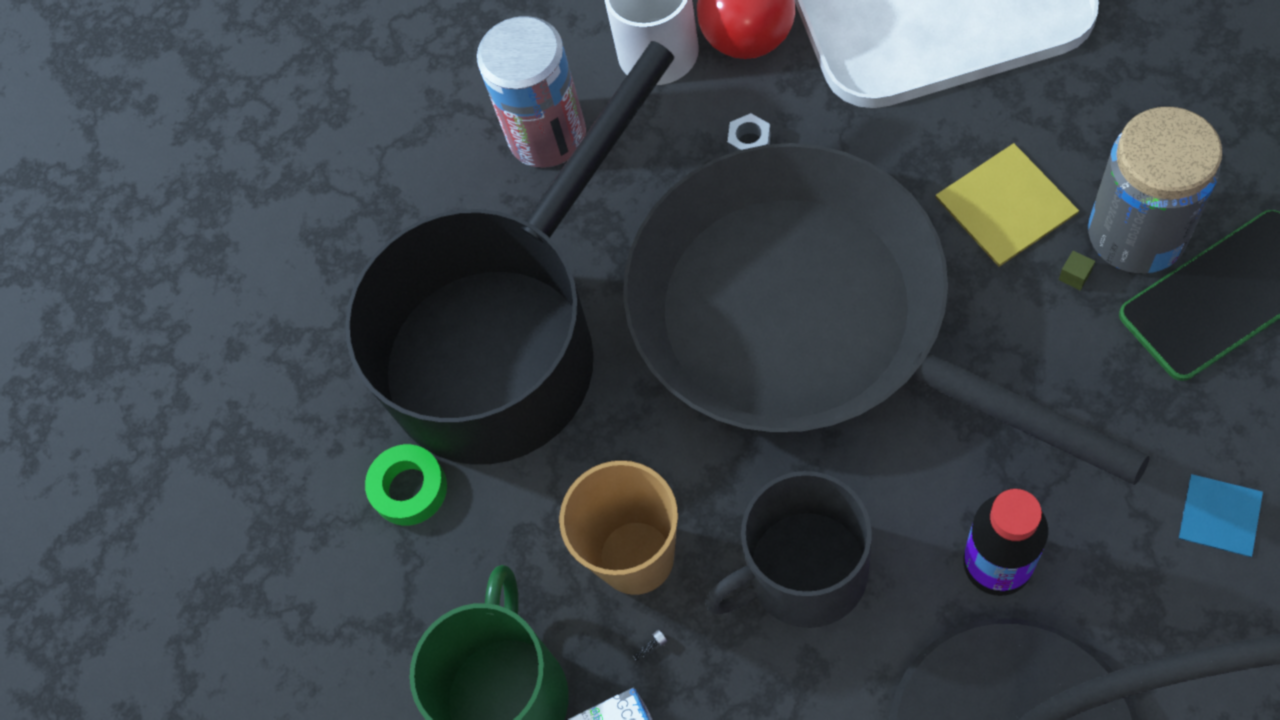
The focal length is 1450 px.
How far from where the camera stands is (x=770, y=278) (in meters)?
1.12

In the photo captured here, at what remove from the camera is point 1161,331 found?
3.491 ft

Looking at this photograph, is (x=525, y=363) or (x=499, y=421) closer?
(x=499, y=421)

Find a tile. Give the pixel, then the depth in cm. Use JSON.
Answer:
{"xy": [1221, 515], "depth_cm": 101.0}

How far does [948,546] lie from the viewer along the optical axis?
102.7cm

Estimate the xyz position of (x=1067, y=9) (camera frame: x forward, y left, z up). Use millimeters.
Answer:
(1193, -351, 288)

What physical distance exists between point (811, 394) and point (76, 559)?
1.876 feet

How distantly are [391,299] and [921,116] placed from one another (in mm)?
448

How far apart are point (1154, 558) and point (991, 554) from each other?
147 mm

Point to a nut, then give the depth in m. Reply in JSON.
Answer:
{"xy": [746, 128], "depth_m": 1.179}

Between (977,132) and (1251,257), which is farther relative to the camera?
(977,132)

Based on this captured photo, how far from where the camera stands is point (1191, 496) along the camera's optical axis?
101.8 centimetres

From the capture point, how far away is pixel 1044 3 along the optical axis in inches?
47.17

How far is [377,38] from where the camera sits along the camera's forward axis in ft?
4.17

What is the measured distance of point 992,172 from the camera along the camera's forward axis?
113.9cm

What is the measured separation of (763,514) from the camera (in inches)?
39.66

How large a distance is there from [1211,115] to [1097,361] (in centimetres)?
23.4

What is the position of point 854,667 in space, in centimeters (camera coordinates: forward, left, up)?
(100.1, -14.8, -21.2)

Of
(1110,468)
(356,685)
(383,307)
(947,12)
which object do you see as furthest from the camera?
(947,12)
